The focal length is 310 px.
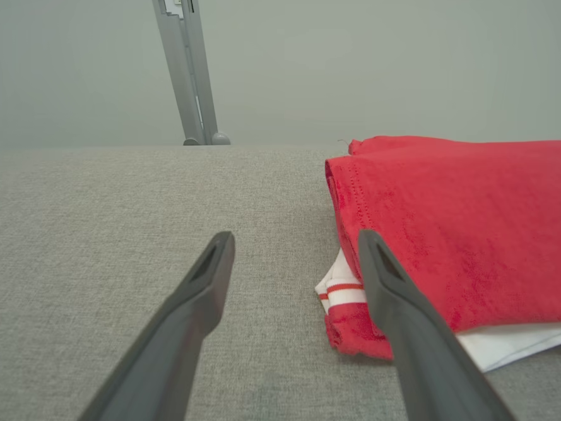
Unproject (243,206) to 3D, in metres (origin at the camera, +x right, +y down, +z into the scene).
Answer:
(-0.030, -0.003, 0.261)

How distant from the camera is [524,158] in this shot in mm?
187

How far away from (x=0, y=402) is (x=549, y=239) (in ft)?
0.939

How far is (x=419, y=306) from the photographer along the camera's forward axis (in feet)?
0.246

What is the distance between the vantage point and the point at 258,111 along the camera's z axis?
2.163 ft

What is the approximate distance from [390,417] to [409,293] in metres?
0.100

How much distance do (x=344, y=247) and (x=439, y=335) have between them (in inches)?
5.07

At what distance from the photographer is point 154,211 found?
256mm

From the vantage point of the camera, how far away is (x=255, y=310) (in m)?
0.184

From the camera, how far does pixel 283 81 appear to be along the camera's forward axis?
62.1 cm

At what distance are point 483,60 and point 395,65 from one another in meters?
0.170

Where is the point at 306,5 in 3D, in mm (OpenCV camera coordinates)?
(45, -354, 542)

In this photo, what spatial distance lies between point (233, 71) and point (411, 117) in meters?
0.377

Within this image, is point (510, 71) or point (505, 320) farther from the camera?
point (510, 71)

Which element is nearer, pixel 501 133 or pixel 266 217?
pixel 266 217

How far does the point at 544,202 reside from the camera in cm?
16.6

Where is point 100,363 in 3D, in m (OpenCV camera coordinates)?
(-0.094, 0.080, 0.160)

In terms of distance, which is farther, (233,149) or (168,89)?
(168,89)

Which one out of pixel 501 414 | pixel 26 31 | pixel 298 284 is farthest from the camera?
pixel 26 31

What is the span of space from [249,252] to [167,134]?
548 mm

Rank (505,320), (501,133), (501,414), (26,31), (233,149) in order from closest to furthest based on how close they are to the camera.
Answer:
1. (501,414)
2. (505,320)
3. (233,149)
4. (26,31)
5. (501,133)

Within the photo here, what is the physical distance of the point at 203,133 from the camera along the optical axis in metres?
0.692

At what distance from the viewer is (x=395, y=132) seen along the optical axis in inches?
26.67
